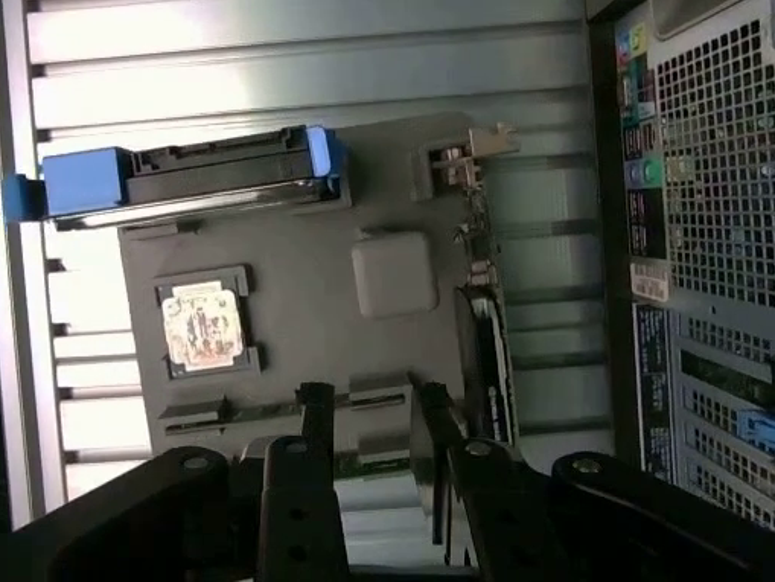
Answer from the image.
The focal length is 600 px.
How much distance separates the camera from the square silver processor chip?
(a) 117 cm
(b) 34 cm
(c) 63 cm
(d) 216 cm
b
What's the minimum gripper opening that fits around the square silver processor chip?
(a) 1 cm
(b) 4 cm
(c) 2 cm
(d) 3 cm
b
